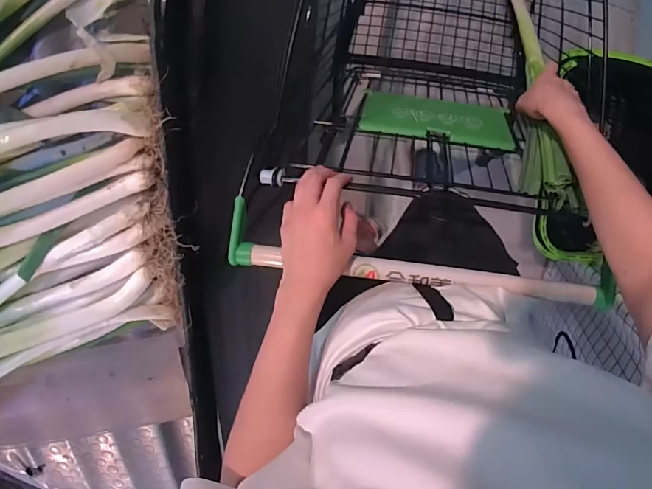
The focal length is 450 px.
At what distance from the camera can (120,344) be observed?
0.689 m

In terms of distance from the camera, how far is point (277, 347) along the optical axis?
500 mm

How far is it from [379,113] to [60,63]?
519 mm

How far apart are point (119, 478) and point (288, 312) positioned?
64.0 centimetres

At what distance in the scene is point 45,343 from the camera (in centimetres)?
56.8

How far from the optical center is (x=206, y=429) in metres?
0.764

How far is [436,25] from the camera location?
2.985 ft

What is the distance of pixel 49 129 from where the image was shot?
500 millimetres

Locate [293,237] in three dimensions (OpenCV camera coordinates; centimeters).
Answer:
(-3.9, -0.9, 54.4)

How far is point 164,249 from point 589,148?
0.553 metres

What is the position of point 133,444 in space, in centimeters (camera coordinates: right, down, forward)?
(-39.5, 38.3, 78.1)

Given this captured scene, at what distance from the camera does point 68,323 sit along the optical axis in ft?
1.898

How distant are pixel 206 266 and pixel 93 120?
29.9 centimetres

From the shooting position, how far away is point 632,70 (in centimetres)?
99.5

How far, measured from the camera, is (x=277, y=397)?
0.481 metres

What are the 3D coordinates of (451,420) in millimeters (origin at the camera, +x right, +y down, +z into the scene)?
(85, 121, 287)
